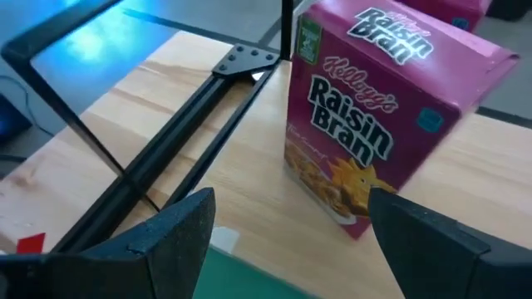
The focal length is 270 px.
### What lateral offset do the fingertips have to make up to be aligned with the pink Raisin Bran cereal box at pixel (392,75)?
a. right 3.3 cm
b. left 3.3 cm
a.

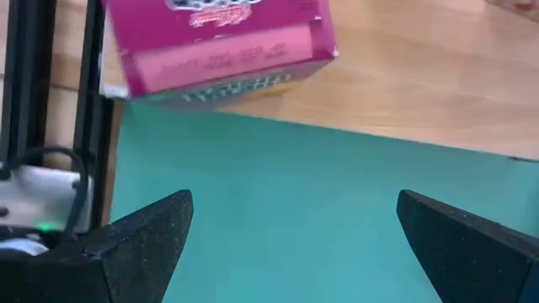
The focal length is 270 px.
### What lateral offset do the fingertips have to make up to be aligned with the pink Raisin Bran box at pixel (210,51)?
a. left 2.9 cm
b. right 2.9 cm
a.

